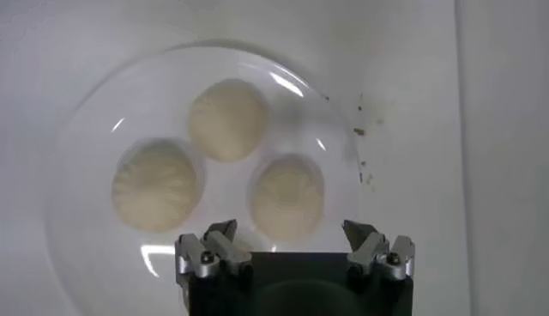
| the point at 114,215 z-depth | 27 centimetres. |
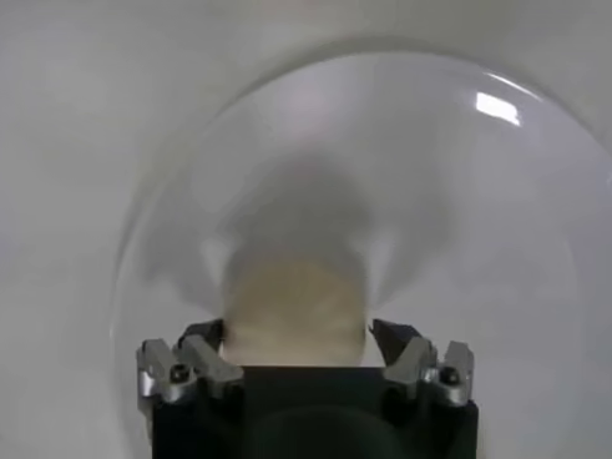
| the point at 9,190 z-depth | 22 centimetres. |
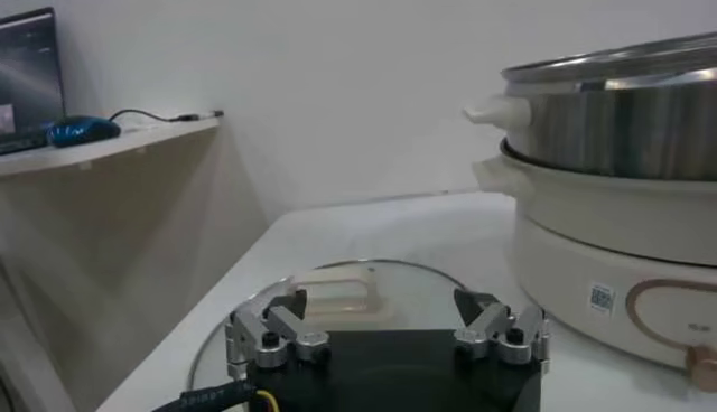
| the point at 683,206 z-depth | 22 centimetres. |
